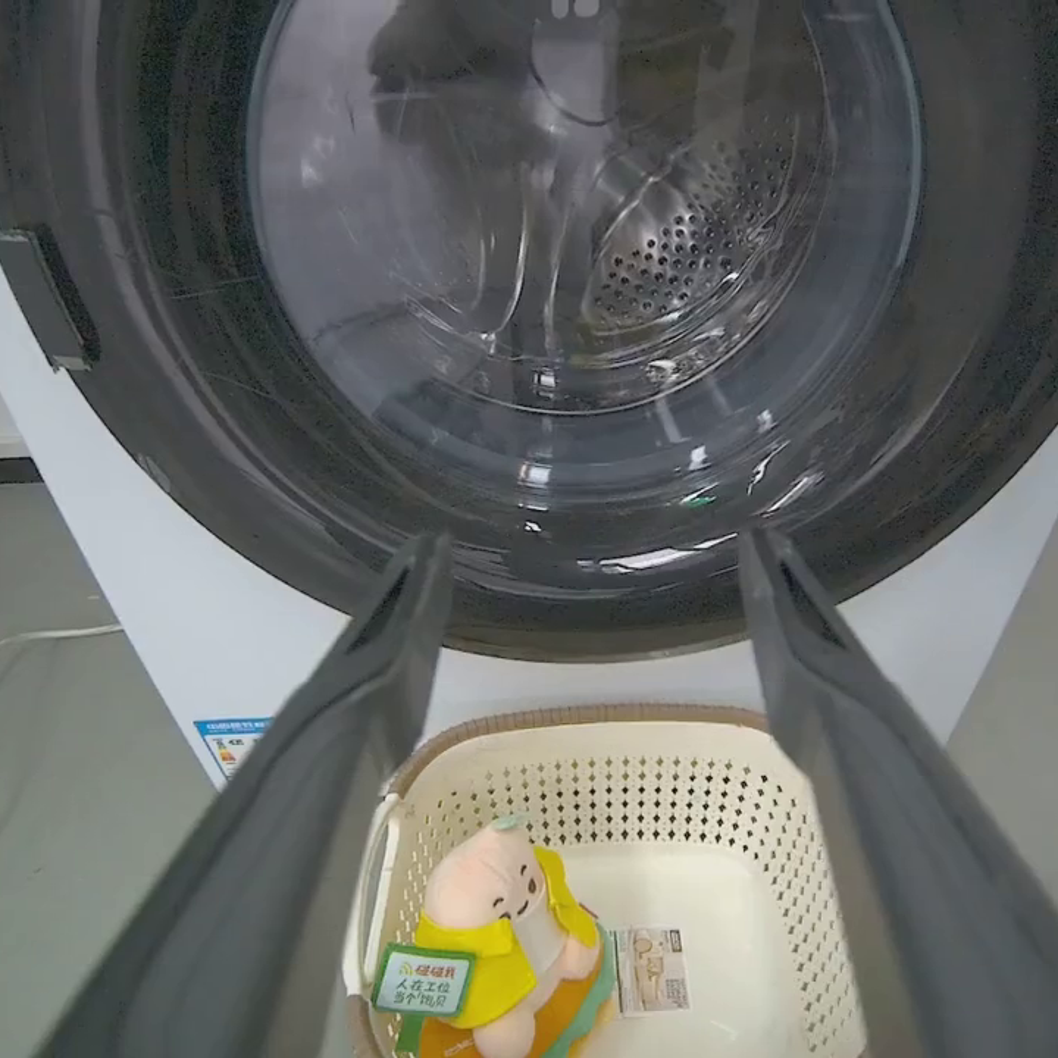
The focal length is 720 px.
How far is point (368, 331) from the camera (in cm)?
37.4
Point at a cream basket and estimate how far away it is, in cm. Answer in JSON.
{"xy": [654, 788], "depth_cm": 54.6}
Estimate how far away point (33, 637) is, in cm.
78.1
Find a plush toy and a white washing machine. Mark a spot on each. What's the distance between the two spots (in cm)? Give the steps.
Plush toy: pixel (504, 913), depth ≈ 41.2 cm
White washing machine: pixel (589, 281), depth ≈ 39.2 cm
Offset across the image ≈ 36.3 cm
Depth offset = 41.2 - 39.2 = 2.0 cm
Total distance = √(offset across the image² + depth offset²) = √(36.3² + 2.0²) = 36.4 cm
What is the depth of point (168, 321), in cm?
32.0
